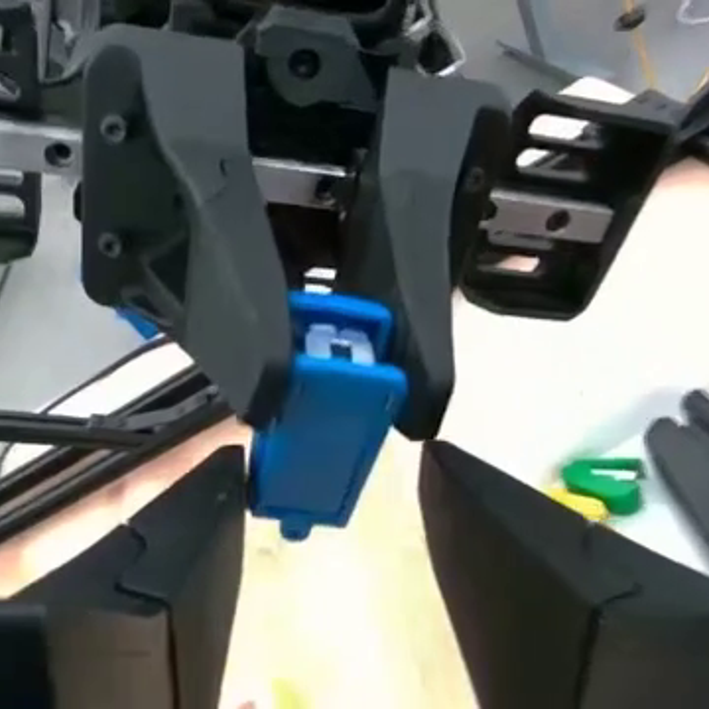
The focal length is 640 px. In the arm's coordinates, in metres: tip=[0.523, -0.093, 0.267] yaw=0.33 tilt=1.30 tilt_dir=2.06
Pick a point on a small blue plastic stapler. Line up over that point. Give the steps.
Small blue plastic stapler: pixel (322, 416)
Going straight down, the gripper lands at: (331, 467)
Gap right in the image ~ 0.008 m
Gap up in the image ~ -0.009 m (measured in the arm's xy plane; from this camera angle, the point appears above the landing spot)
Image right, in the arm's axes = (cos(yaw), sin(yaw)) = (cos(0.33), sin(0.33)) = (0.946, 0.324)
Image up, in the arm's axes = (-sin(yaw), cos(yaw)) = (-0.324, 0.946)
Move = gap right * image right + gap up * image up = 0.008 * (0.946, 0.324) + (-0.009) * (-0.324, 0.946) = (0.010, -0.006) m
Target = tip + move = (0.523, -0.093) + (0.010, -0.006) = (0.533, -0.099) m
Distance to move = sqrt(0.010**2 + (-0.006)**2) = 0.012 m
Lined up before the move (within 0.02 m)? 0.012 < 0.02, so yes
